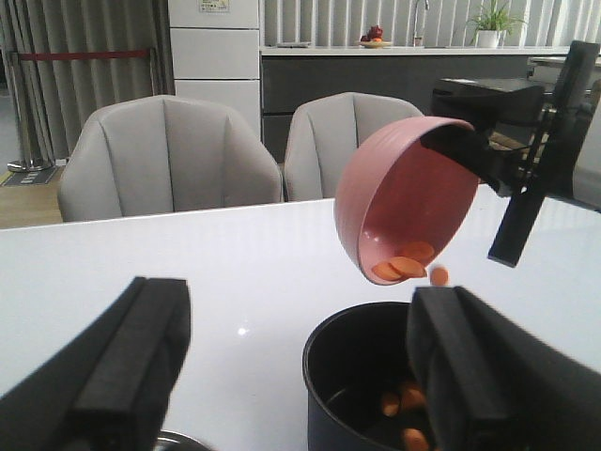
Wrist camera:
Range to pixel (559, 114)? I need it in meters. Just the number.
0.300

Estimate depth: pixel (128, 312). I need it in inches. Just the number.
3.4

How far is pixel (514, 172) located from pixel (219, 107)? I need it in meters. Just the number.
0.932

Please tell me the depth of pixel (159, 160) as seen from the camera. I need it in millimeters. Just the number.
1109

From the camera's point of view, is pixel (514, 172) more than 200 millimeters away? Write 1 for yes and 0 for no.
1

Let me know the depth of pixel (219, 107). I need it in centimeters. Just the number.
115.3

